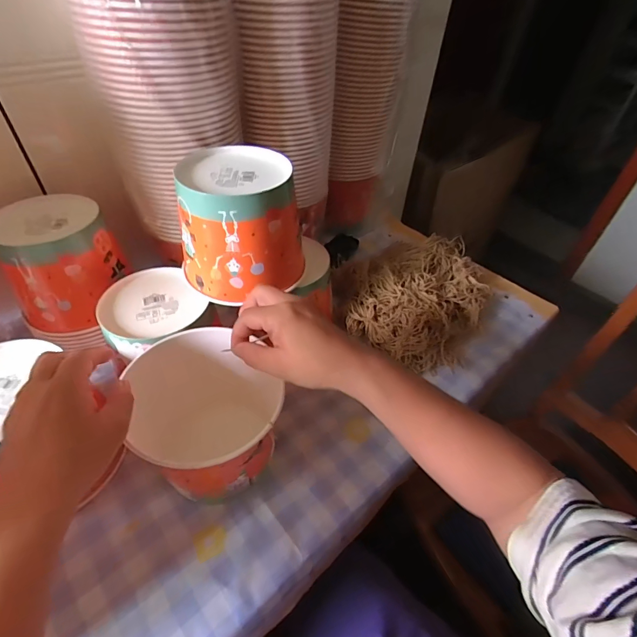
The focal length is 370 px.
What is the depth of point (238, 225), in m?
0.40
